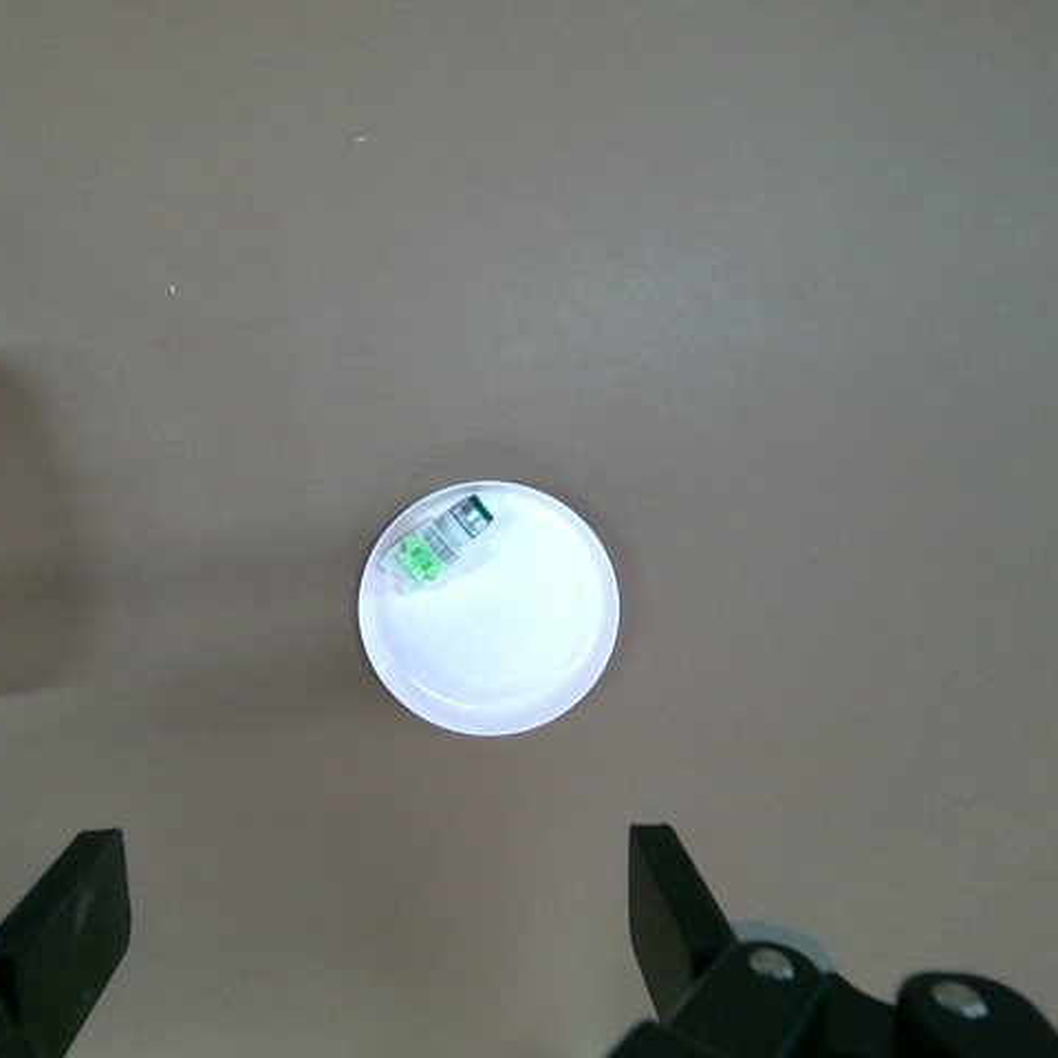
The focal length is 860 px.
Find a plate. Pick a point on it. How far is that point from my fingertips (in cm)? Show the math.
Where the fingertips would meet: at (378, 843), depth ~ 16.4 cm
Plate: at (490, 651), depth ~ 62.4 cm
Ahead = object depth - fingertip depth = 62.4 - 16.4 = 46.0 cm
Right of the fingertips ~ 5.1 cm
Down from the fingertips ~ 2.7 cm
Straight-line distance = sqrt(ahead**2 + right**2 + down**2) = sqrt(46.0**2 + 5.1**2 + 2.7**2) = 46.4 cm
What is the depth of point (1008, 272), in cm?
56.9
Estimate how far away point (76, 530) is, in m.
0.632
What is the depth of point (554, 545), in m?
0.607
